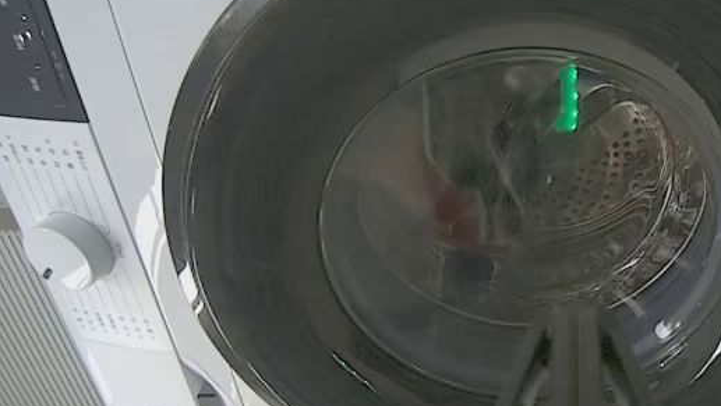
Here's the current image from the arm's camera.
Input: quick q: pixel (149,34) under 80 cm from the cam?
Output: Yes.
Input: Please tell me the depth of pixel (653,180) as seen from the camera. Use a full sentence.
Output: From the lens, pixel (653,180) is about 45 cm away.
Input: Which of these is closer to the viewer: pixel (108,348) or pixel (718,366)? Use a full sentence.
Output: Of pixel (718,366) and pixel (108,348), the one nearer the lens is pixel (718,366).
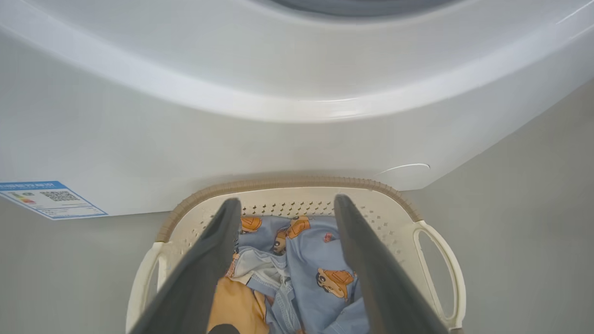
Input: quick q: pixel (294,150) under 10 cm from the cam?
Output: No.
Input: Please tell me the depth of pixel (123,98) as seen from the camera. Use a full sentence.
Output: From the lens, pixel (123,98) is about 14 cm away.
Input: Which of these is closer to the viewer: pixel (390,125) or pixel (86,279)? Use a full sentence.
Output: Of pixel (86,279) and pixel (390,125), the one nearer the lens is pixel (390,125).
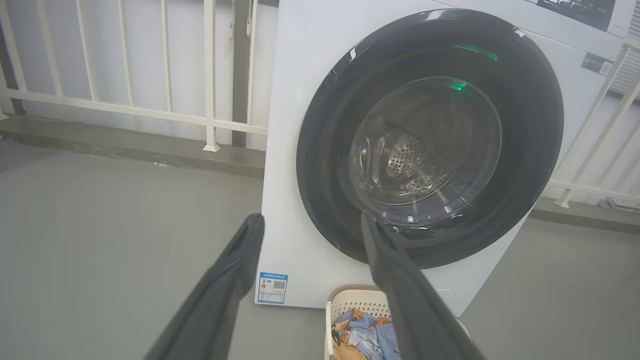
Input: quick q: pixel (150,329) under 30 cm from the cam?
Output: No.
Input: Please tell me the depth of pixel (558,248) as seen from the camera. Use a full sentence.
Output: From the lens, pixel (558,248) is about 111 cm away.
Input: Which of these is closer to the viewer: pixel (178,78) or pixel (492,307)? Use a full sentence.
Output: Of pixel (492,307) and pixel (178,78), the one nearer the lens is pixel (492,307).
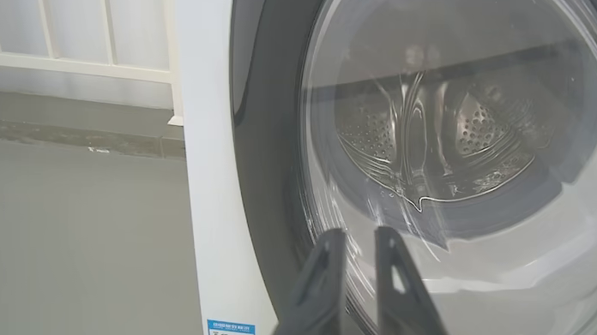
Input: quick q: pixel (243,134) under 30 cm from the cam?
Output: No.
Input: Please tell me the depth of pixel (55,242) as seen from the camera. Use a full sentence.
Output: From the lens, pixel (55,242) is about 97 cm away.
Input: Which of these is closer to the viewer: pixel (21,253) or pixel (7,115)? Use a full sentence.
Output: Of pixel (7,115) and pixel (21,253), the one nearer the lens is pixel (21,253).
